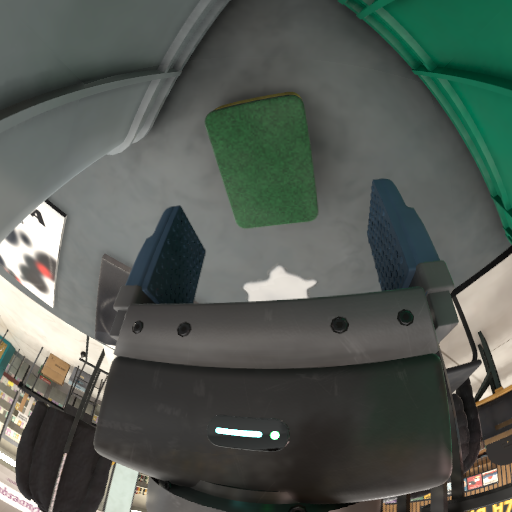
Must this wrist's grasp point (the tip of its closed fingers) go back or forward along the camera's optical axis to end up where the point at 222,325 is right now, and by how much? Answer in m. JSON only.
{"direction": "back", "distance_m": 0.062}

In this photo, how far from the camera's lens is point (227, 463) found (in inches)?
1.69

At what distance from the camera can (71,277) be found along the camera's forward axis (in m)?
0.34

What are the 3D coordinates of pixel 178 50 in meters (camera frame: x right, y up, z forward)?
(-0.045, 0.120, 0.109)

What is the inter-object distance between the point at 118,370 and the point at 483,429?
6.466ft

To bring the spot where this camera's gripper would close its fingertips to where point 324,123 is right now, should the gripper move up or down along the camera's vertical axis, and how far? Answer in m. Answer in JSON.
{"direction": "up", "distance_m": 0.079}

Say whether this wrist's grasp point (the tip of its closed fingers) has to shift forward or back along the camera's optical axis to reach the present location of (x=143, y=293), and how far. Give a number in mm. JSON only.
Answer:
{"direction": "back", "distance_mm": 35}

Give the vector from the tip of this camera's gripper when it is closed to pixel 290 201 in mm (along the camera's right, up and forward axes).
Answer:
(14, 20, 50)

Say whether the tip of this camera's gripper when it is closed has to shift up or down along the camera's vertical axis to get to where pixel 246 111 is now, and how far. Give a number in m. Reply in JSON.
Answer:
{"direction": "up", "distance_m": 0.070}

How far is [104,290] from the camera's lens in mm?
332

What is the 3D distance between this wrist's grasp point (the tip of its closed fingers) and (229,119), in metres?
0.07

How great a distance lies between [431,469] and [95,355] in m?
3.03

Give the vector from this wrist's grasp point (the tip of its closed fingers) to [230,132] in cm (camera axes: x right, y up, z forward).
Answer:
(-2.8, 6.0, 2.0)

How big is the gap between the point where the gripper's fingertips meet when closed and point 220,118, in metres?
0.08

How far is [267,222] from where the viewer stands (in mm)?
194

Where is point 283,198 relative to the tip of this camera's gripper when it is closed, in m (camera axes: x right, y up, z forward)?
(0.008, 0.022, 0.049)

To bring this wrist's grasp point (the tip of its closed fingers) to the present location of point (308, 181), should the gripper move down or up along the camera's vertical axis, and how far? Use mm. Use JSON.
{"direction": "up", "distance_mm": 32}

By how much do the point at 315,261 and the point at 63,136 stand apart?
0.24 metres

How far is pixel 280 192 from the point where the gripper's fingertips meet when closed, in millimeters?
53

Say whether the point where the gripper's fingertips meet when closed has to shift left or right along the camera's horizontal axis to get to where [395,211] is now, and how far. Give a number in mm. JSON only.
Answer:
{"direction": "right", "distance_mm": 43}
